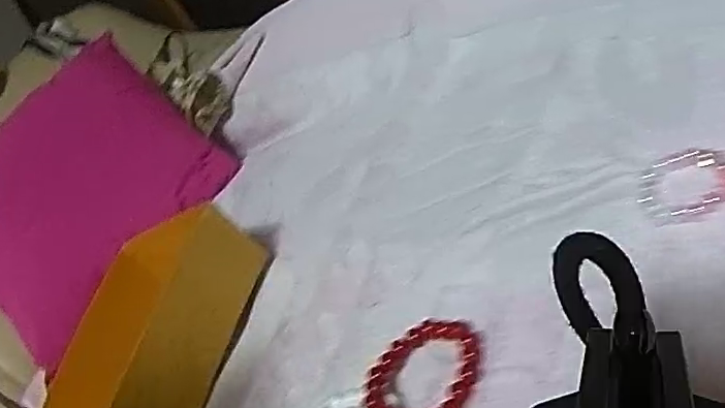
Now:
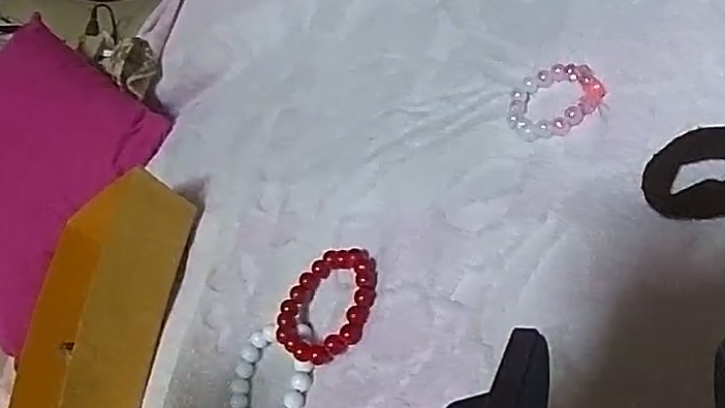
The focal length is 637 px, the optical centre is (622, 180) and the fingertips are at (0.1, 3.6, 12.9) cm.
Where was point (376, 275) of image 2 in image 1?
[483, 352]
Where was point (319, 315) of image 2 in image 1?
[412, 386]
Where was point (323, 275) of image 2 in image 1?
[419, 344]
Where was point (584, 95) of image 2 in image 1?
[720, 182]
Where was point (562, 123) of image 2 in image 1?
[697, 210]
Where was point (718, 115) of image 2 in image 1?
out of view
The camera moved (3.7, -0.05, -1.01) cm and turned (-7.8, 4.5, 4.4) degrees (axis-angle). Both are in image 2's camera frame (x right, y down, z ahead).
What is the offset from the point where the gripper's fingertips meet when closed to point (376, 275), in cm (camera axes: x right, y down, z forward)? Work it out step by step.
Match in image 1: (483, 352)
Lens distortion: too large to triangulate
Depth: about 27.5 cm
Right of the camera: about -11.3 cm
Down from the camera: about 4.4 cm
From the fingertips = (right, down, depth) - fingertips = (-11.3, 4.4, 27.5) - (0.1, 3.6, 12.9) = (-11.4, 0.8, 14.6) cm
Would the fingertips close on that exact spot? no
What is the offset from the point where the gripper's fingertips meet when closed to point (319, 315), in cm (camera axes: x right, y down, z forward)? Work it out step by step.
Match in image 1: (412, 386)
Lens distortion: too large to triangulate
Depth: about 27.7 cm
Right of the camera: about -14.6 cm
Down from the camera: about 6.5 cm
From the fingertips = (right, down, depth) - fingertips = (-14.6, 6.5, 27.7) - (0.1, 3.6, 12.9) = (-14.7, 2.9, 14.8) cm
Would the fingertips close on that exact spot? no
